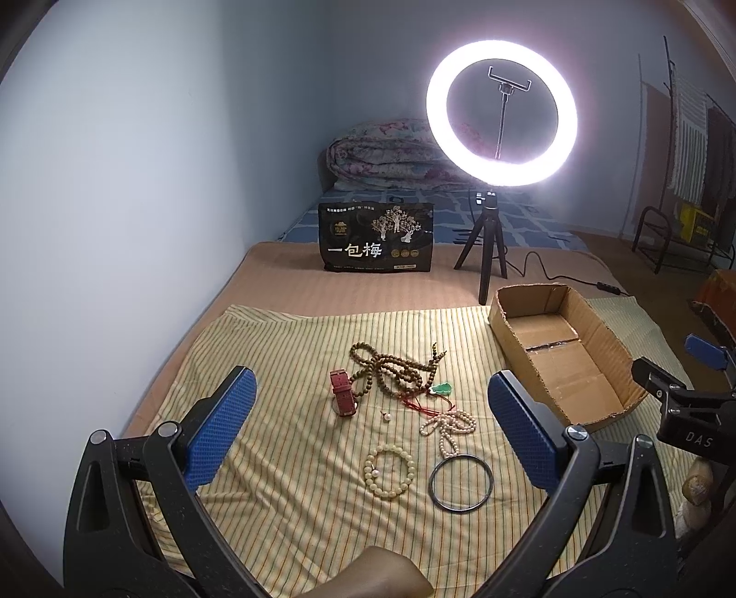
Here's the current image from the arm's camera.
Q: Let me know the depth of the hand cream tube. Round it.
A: hand cream tube not visible
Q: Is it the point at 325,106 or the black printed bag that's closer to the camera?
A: the black printed bag
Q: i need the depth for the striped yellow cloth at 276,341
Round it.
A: 43 cm
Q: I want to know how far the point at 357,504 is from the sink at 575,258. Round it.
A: no sink in view
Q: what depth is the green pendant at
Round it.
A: 34 cm
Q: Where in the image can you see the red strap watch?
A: 343,398
